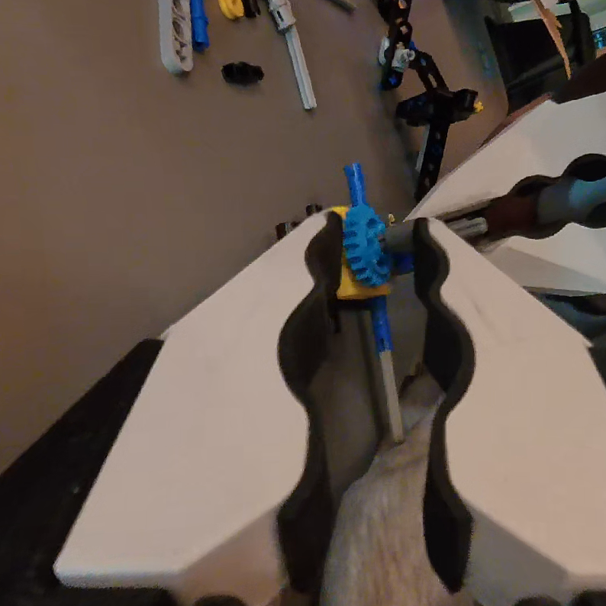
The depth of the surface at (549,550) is 6.4 centimeters.
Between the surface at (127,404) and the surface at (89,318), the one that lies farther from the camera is the surface at (89,318).
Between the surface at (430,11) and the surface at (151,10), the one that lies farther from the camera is the surface at (430,11).
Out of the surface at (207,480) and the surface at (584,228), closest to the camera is the surface at (207,480).
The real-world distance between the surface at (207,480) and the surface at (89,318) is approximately 6.2 centimeters.
